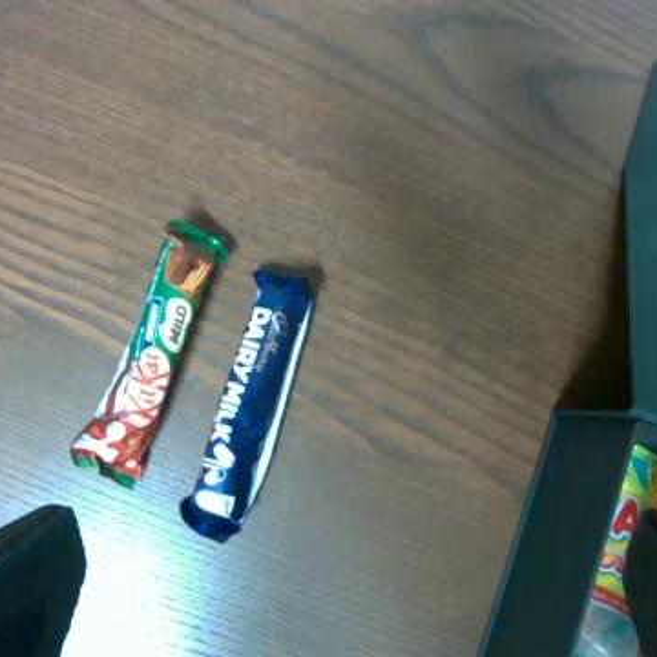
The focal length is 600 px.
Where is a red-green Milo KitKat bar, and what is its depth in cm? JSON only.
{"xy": [112, 444], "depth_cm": 30.0}
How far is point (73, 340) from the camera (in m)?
0.326
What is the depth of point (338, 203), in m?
0.352
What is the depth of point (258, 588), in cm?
32.3
